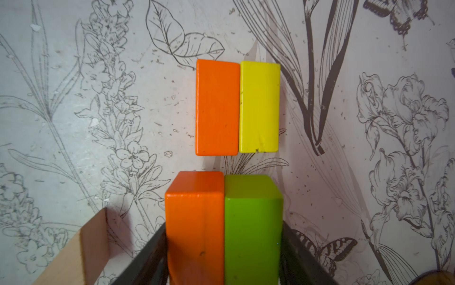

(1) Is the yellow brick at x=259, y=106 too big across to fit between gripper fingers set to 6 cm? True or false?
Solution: False.
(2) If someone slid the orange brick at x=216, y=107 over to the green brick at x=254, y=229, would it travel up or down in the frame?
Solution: Down.
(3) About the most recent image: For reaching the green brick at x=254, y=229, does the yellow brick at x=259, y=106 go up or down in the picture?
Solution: Down.
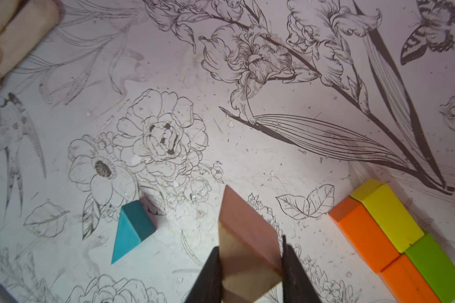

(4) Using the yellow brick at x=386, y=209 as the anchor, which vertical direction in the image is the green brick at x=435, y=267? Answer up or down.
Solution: Down.
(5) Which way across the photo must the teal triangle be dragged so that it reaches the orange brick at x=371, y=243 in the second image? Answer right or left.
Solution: Right.
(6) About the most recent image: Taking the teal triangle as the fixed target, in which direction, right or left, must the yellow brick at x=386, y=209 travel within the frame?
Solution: Left.
